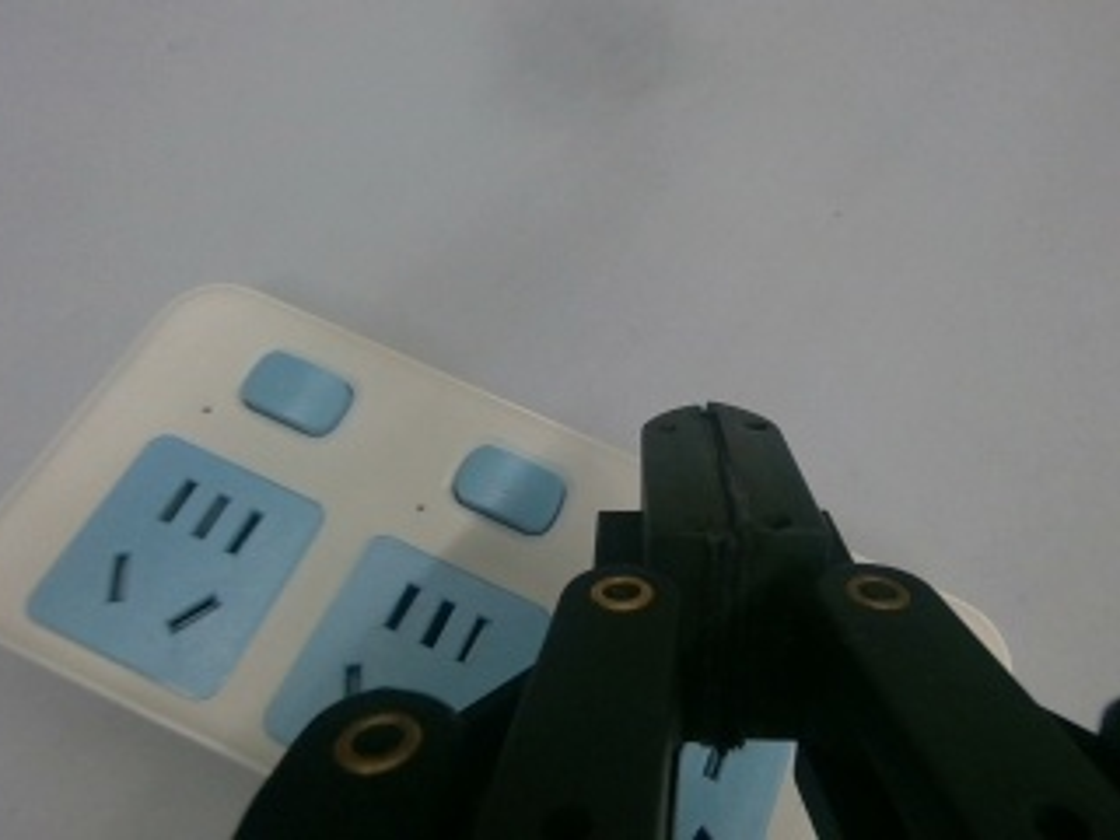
Input: What's the physical length of the rounded blue rocker switch, in centimeters?
Output: 1.9
Input: Judging by the image, how wide do you think the rounded blue rocker switch is, in centimeters?
Output: 1.1
Input: Checking: how far is the rounded blue rocker switch from my camera right now, in centimeters?
Output: 13.6
